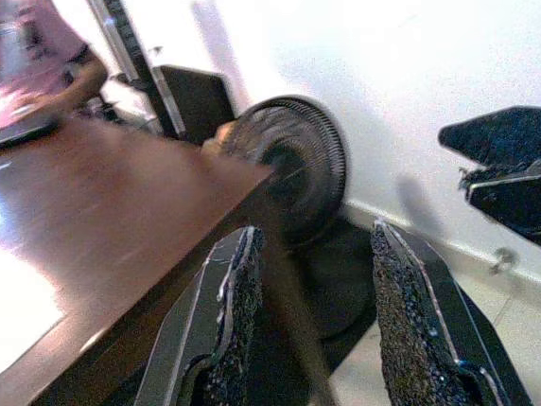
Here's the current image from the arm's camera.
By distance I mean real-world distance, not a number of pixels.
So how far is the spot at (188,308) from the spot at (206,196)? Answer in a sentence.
As the crow flies, the spot at (188,308) to the spot at (206,196) is 35.4cm.

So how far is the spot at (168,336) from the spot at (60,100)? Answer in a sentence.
As the crow flies, the spot at (168,336) to the spot at (60,100) is 117.3cm.

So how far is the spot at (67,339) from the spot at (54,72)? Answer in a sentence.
As the crow flies, the spot at (67,339) to the spot at (54,72) is 99.4cm.

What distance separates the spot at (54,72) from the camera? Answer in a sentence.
Relative to the camera, the spot at (54,72) sits at a depth of 106.2cm.

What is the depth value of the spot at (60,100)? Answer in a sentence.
Seen from the camera, the spot at (60,100) lies at a depth of 105.5cm.

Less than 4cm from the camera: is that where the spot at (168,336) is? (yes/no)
No

